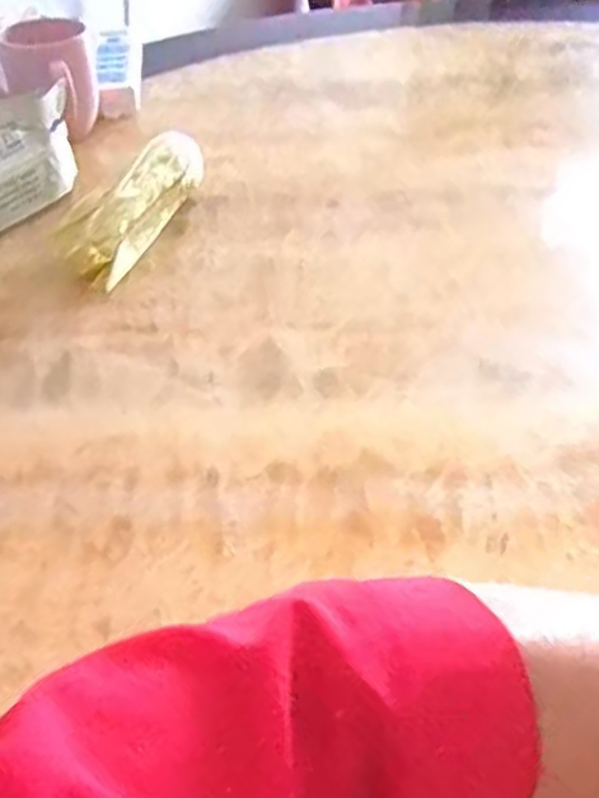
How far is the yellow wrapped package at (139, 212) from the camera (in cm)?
61.0
